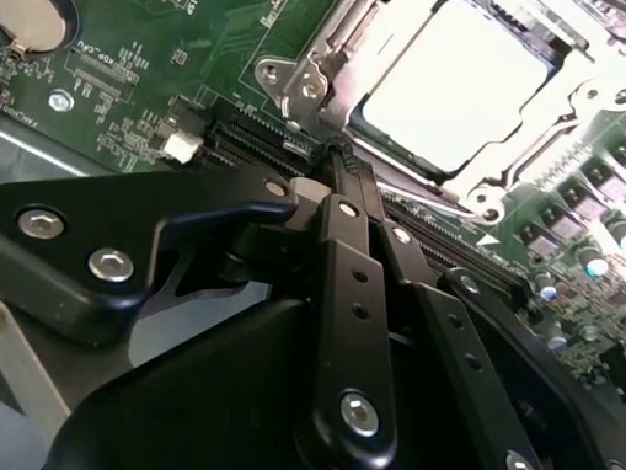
- How far is pixel <526, 118> from pixel <530, 133>? I need it in mm. Tell me briefly.
- 6 millimeters or so.
- When you look at this picture and think about how far things are from the camera, which would you say is nearer, pixel <128, 321> or pixel <530, 133>? Tell me briefly.
- Pixel <128, 321> is nearer the lens.
- How far into the scene is pixel <520, 304>, counting from the camera? I need it in mm. Tell me briefly.
- Roughly 194 millimeters.
- Depth estimate for pixel <603, 5>, please. I need it in mm. Tell me briefly.
- The camera is 132 millimeters from pixel <603, 5>.
- What's the distance from my viewpoint to pixel <526, 118>? I need it in mm. Tell me briefly.
- 149 millimeters.
- So how far is pixel <346, 5> from pixel <492, 117>? I need it in mm. Tell me briefly.
- Around 56 millimeters.
